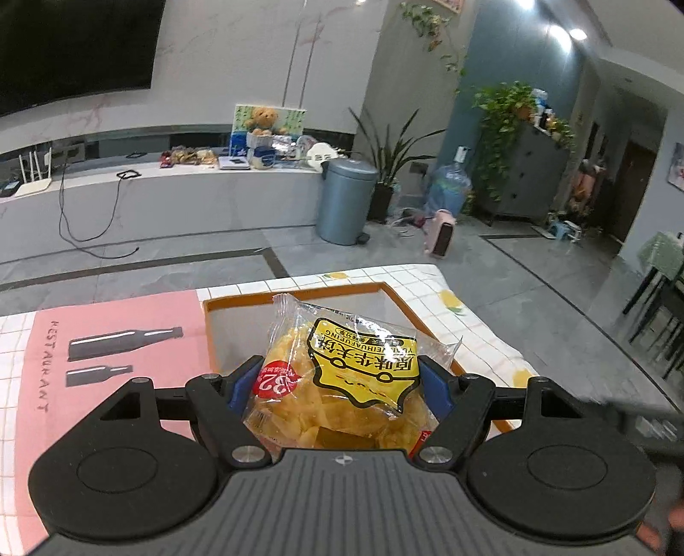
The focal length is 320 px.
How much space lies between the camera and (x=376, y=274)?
1.982ft

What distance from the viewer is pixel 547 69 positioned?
209.3 centimetres

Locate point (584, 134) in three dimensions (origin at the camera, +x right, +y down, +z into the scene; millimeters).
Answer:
(3283, -2074, 3045)

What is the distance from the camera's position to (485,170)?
2.301 m

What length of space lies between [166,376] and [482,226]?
254.4cm

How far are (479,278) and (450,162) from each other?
1113 millimetres

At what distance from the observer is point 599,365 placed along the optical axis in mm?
1197

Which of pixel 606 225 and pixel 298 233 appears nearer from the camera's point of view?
pixel 298 233

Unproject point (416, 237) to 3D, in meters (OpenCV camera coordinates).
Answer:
(0.437, -0.300, 1.876)

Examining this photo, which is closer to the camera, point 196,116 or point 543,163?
point 196,116

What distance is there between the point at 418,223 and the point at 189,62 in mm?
1647

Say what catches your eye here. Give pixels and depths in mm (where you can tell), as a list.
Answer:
- yellow label (342,381)
- pink bottle-print mat (107,342): 323 mm
- orange-rimmed white box (295,295)
- TV bench (171,193): 1192 mm
- grey bin (346,201): 1448 mm

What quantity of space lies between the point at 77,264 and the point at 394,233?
1687mm

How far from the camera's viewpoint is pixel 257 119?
1382 millimetres

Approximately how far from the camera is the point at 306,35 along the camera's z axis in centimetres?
124.7

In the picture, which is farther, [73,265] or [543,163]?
[543,163]

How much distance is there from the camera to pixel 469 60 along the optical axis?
5.677 ft

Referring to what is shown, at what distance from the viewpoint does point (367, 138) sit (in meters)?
1.755
